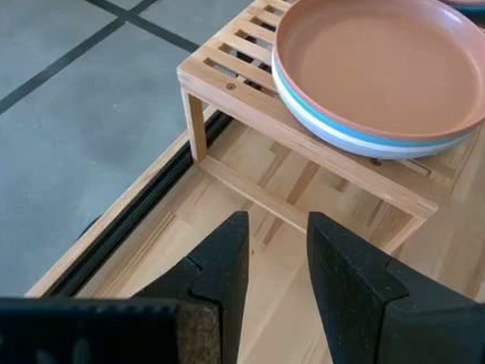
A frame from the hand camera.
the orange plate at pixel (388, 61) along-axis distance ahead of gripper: 23.6cm
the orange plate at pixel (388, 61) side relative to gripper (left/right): right
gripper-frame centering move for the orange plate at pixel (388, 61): right: 11.1cm, up: 3.3cm
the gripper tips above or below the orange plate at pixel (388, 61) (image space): below
